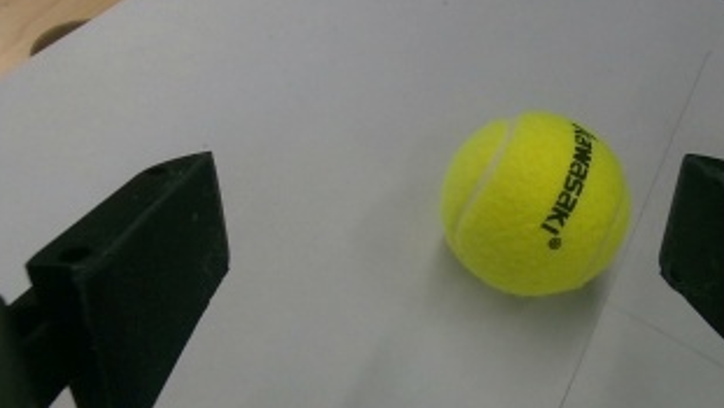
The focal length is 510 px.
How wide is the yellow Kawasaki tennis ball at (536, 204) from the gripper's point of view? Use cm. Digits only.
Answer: 6.2
